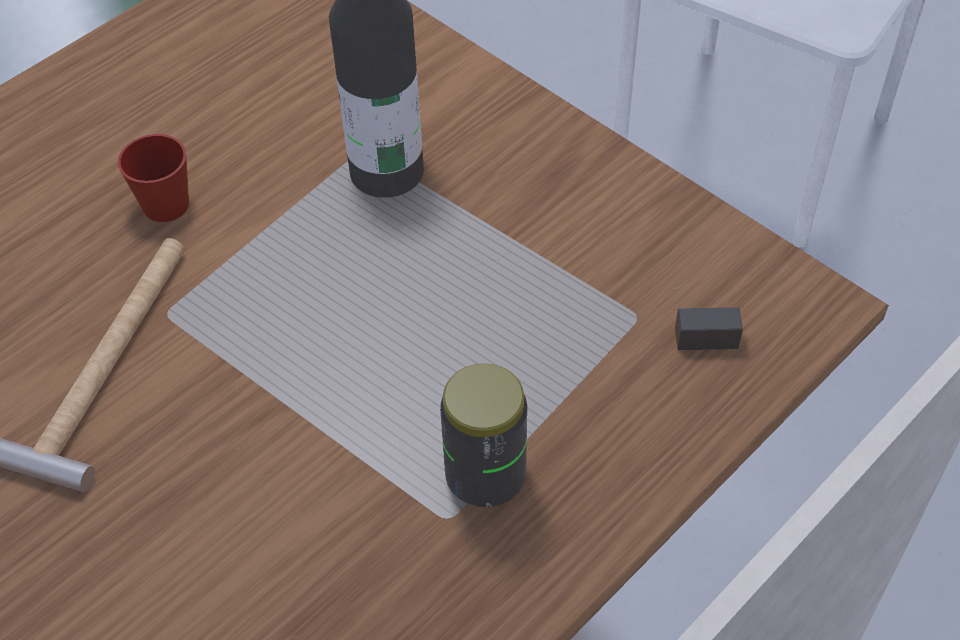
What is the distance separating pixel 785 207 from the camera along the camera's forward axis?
2.49m

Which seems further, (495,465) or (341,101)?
(341,101)

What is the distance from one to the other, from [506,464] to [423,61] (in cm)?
65.5

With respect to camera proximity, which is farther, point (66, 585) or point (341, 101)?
point (341, 101)

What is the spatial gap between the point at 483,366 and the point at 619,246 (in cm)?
33.5

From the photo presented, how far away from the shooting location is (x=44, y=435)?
1.33 metres

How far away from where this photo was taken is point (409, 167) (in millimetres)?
1530

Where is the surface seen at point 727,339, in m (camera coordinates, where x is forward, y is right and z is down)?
(1.397, 0.259, 0.020)

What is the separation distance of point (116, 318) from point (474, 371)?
0.43 m

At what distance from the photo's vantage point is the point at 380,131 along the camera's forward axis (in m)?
1.47

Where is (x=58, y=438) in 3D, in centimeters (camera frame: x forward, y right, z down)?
(133.3, -42.1, 11.8)

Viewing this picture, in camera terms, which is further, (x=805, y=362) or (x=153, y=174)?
(x=153, y=174)

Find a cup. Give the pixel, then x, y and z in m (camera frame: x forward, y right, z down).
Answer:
(156, 165), at (1.539, -0.373, -0.178)

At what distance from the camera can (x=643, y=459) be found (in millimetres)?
1331

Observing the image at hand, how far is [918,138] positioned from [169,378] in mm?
1729

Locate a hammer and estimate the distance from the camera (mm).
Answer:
(90,384), 1371 mm

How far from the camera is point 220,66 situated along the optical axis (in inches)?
66.78

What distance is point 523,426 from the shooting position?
1.22 m

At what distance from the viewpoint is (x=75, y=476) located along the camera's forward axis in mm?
1302
